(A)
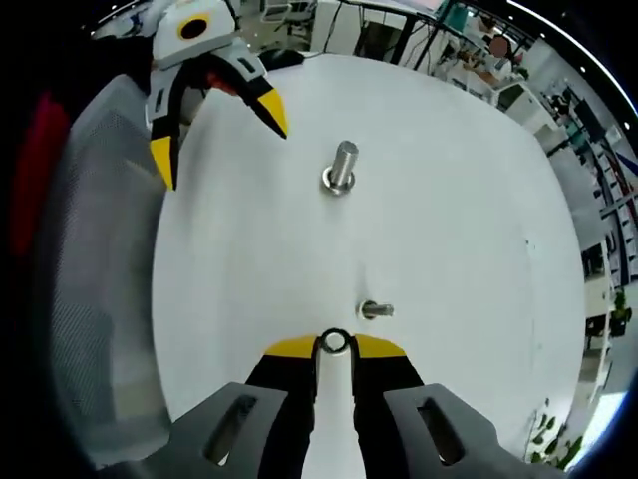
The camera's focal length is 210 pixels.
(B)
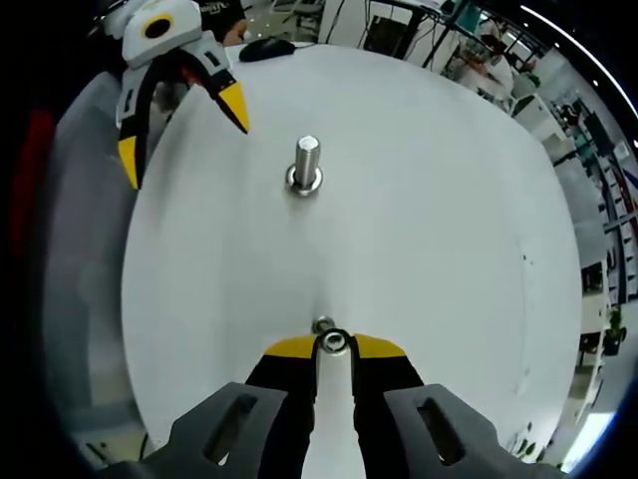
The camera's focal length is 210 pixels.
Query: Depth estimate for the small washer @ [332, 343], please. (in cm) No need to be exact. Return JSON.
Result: {"result_cm": 13}
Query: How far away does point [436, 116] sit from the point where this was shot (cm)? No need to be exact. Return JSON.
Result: {"result_cm": 29}
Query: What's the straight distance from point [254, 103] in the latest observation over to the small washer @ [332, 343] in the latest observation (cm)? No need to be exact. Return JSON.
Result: {"result_cm": 31}
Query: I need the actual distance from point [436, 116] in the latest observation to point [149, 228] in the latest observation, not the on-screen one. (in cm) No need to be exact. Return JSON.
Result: {"result_cm": 47}
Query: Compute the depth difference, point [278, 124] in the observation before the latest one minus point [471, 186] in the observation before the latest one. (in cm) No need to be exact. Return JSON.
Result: {"result_cm": -11}
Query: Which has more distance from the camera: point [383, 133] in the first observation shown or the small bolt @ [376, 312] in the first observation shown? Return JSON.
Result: {"result": "point [383, 133] in the first observation shown"}
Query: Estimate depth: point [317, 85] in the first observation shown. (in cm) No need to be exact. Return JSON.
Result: {"result_cm": 30}
